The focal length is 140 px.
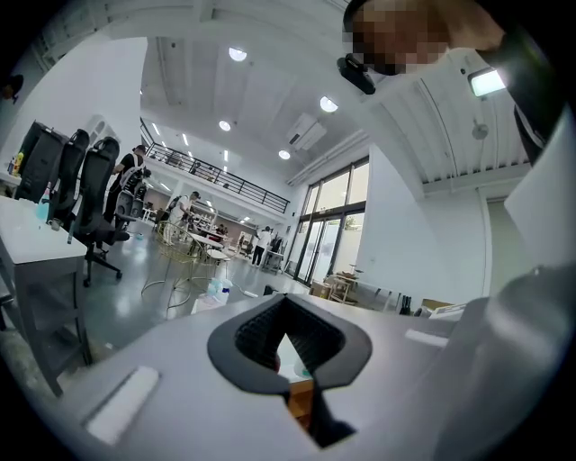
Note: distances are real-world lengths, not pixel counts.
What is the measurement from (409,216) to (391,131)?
64.13 inches

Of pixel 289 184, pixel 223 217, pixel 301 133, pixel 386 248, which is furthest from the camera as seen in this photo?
pixel 289 184

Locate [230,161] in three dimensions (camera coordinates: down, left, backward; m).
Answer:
(-3.426, 2.734, -6.389)

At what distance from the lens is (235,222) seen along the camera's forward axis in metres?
6.476

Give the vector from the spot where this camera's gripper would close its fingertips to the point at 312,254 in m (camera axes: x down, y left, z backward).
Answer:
(0.870, -0.988, -4.380)

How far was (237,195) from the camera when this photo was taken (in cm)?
587.4

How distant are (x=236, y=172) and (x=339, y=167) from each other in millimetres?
4837

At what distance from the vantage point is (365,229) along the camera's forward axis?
273.8cm

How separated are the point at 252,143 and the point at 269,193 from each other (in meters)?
2.581

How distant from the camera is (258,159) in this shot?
6380mm

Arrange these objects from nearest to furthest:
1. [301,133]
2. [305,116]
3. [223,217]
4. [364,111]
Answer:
[364,111]
[305,116]
[301,133]
[223,217]

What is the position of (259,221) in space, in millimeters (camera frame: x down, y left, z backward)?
(-325, 1231, -6912)

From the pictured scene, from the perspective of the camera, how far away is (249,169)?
6.551 metres

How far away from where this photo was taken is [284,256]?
5.753m

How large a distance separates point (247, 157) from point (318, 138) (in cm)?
358.8

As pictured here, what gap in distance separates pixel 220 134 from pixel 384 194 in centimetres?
690.5

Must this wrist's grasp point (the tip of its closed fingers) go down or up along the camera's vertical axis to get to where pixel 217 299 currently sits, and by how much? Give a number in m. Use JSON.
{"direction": "down", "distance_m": 0.169}

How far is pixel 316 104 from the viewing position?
133.56 inches

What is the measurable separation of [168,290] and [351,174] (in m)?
5.273

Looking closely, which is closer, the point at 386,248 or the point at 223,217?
the point at 386,248

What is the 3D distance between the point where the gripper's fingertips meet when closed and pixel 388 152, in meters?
2.071

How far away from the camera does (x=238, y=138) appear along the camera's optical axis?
5.533m

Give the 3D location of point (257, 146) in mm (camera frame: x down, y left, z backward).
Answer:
(-3918, 1233, -5912)

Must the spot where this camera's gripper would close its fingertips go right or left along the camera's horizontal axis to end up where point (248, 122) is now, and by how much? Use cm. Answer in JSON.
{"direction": "left", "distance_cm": 145.3}

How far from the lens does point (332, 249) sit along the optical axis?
3.840m

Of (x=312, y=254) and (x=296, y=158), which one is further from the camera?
(x=296, y=158)

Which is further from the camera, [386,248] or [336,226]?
[336,226]
